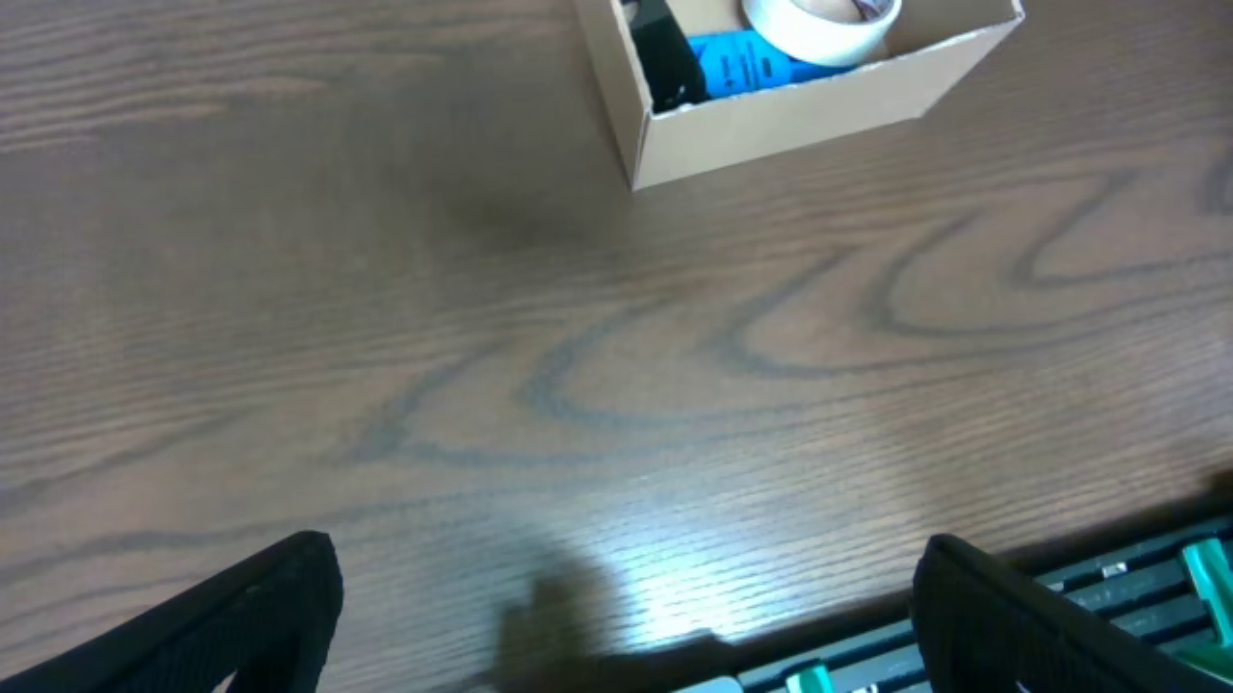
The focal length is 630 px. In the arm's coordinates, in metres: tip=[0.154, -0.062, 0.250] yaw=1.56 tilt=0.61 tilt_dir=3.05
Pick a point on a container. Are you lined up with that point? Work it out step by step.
Container: pixel (810, 116)
Where the gripper would land if lowered straight down: (592, 475)
Error right in the picture: about 0.110 m
Error up in the picture: about 0.188 m
Picture right, in the arm's axes = (cos(yaw), sin(yaw)) = (cos(1.56), sin(1.56)) = (0.011, 1.000)
Picture up, in the arm's axes = (-sin(yaw), cos(yaw)) = (-1.000, 0.011)
Move = error right * picture right + error up * picture up = 0.110 * (0.011, 1.000) + 0.188 * (-1.000, 0.011) = (-0.187, 0.112) m
Goal = tip + move = (0.154, -0.062) + (-0.187, 0.112) = (-0.033, 0.050) m
Distance to move = sqrt((-0.187)^2 + 0.112^2) = 0.218 m
Lined up (within 0.02 m)? 0.218 >= 0.02, so no
